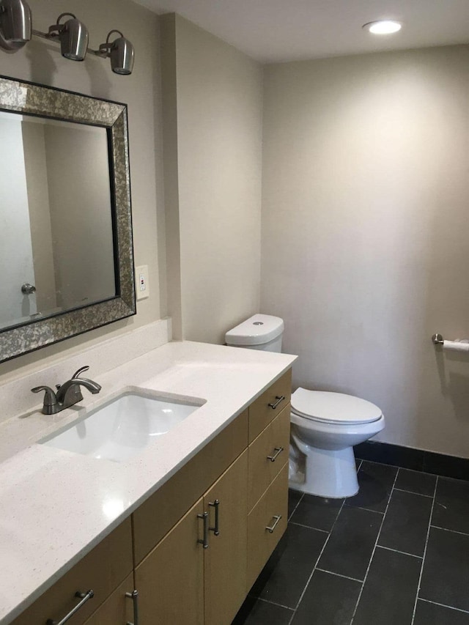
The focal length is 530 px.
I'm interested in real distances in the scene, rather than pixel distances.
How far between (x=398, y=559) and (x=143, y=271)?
5.23 ft

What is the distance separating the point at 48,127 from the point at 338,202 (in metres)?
1.64

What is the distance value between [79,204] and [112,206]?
0.51ft

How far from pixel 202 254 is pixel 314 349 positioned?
3.24 ft

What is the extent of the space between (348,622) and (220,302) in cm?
143

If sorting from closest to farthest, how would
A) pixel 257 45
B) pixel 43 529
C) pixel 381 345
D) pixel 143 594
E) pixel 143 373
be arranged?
1. pixel 43 529
2. pixel 143 594
3. pixel 143 373
4. pixel 257 45
5. pixel 381 345

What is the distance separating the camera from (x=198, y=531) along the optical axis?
1.47 meters

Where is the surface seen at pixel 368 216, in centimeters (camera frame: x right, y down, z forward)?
(69, -50, 274)

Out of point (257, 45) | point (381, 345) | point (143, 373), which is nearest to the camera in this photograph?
point (143, 373)

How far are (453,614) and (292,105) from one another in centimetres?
240

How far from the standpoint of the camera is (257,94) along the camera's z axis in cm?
278

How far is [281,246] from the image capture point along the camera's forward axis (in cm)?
297

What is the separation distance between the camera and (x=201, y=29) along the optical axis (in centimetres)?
218

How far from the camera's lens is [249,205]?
9.26ft

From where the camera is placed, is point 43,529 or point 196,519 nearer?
point 43,529

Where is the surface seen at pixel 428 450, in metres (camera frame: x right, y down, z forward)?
(1.04, 0.74, 2.86)

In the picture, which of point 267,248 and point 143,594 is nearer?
point 143,594

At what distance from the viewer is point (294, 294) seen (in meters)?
2.99

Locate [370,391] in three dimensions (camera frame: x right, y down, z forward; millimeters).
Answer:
(749, 436, 2926)

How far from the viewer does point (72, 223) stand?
5.61ft

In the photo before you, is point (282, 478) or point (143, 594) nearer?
point (143, 594)

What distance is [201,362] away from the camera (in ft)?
6.63

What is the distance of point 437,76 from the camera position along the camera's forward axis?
249 centimetres
